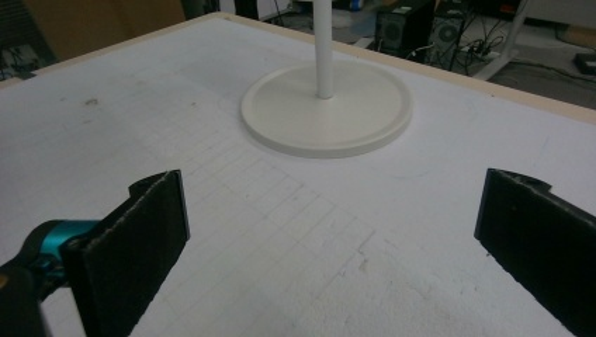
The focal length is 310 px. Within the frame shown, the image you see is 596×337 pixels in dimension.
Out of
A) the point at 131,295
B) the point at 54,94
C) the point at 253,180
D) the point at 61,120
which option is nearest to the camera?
the point at 131,295

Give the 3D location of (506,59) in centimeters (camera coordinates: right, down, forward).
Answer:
(115.9, -60.7, 166.9)

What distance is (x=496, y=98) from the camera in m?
0.361

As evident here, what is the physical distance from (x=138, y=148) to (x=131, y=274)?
31.5cm

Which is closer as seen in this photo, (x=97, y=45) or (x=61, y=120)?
(x=61, y=120)

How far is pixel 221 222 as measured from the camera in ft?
0.832

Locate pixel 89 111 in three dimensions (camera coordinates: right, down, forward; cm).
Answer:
(-28.1, -7.8, 41.0)

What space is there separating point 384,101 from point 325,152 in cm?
10.8

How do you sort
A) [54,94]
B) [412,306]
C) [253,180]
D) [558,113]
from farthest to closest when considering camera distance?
[54,94]
[558,113]
[253,180]
[412,306]

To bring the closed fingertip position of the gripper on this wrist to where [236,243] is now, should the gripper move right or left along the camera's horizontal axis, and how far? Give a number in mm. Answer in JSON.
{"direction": "left", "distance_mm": 55}

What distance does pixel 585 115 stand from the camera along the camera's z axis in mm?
324

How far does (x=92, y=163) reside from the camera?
325 mm

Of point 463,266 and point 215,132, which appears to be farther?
point 215,132

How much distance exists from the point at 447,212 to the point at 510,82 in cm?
175.1

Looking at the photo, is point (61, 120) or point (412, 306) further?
point (61, 120)

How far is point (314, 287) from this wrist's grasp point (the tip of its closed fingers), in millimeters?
118

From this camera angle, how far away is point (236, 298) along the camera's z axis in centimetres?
20.4

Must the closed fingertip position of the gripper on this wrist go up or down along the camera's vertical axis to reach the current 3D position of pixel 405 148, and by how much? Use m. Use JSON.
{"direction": "up", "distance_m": 0.030}

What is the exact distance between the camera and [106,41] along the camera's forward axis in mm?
1557

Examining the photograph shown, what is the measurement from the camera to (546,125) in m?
0.316

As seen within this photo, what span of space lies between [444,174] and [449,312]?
127mm

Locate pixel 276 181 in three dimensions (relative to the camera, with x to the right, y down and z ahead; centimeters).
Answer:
(-1.9, 1.2, 28.5)

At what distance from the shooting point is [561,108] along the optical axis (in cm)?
33.7

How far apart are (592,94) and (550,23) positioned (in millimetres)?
1003

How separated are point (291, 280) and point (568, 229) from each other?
17.1 centimetres

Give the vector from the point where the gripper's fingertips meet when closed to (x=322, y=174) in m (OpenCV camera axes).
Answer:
(0.015, -0.003, 0.175)

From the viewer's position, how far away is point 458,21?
1396 millimetres
